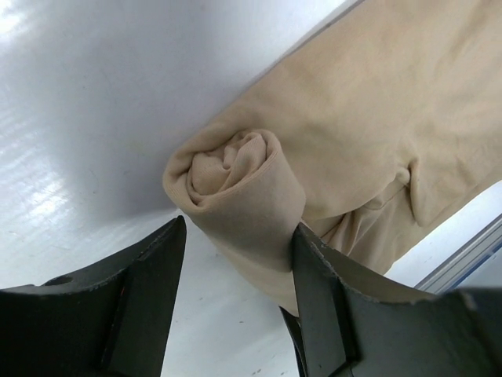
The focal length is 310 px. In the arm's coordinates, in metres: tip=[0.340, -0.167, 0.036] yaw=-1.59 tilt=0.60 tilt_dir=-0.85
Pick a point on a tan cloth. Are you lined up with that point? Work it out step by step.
Tan cloth: pixel (369, 137)
Where the gripper would land if lowered vertically: (237, 227)
Gap right in the image ≈ 0.092 m
Gap up in the image ≈ 0.029 m
Image right, in the arm's axes = (cos(yaw), sin(yaw)) = (cos(-1.59), sin(-1.59)) = (-0.019, -1.000)
Image up, in the arm's axes = (-sin(yaw), cos(yaw)) = (1.000, -0.019)
Move = gap right × image right + gap up × image up = 0.092 × (-0.019, -1.000) + 0.029 × (1.000, -0.019) = (0.027, -0.093) m
Goal = tip + move = (0.340, -0.167) + (0.027, -0.093) = (0.367, -0.260) m
Length of the move = √(0.027² + (-0.093)²) = 0.097 m
Lined up (within 0.02 m)? 0.097 ≥ 0.02, so no
